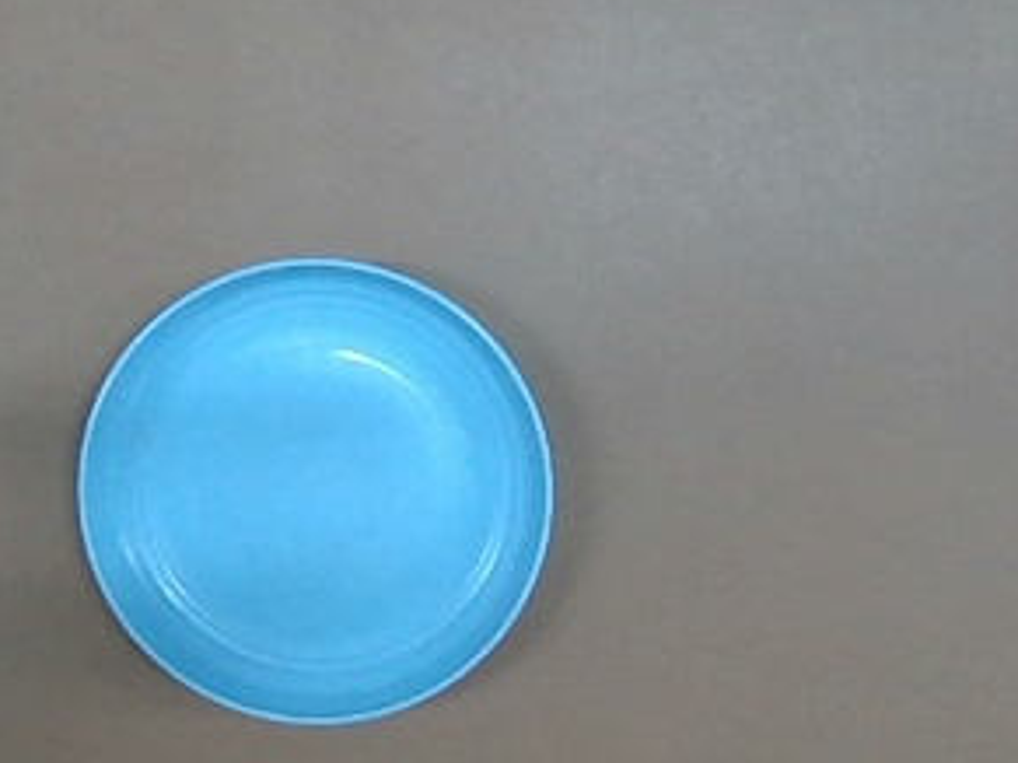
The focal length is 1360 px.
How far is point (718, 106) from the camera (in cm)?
57.6
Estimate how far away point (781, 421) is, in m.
0.591
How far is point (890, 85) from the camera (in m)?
0.576
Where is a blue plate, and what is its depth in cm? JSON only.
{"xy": [313, 481], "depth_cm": 58.4}
